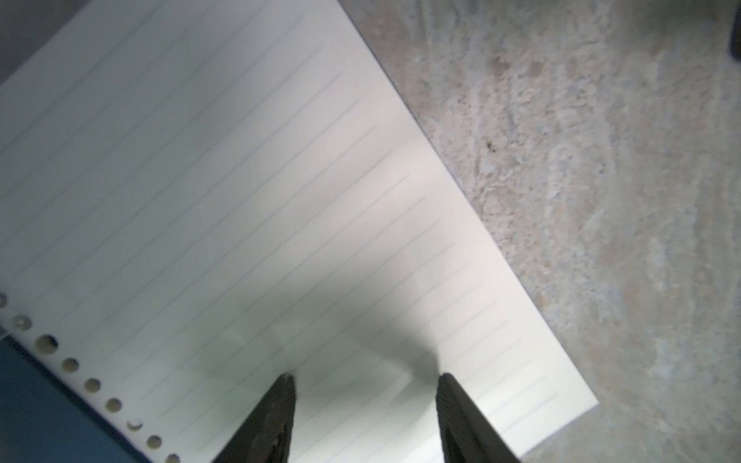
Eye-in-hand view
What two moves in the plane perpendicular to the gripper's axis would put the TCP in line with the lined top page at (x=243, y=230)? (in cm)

Move 4 cm left and 5 cm up.

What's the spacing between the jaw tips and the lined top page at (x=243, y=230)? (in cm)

The gap is 7 cm.

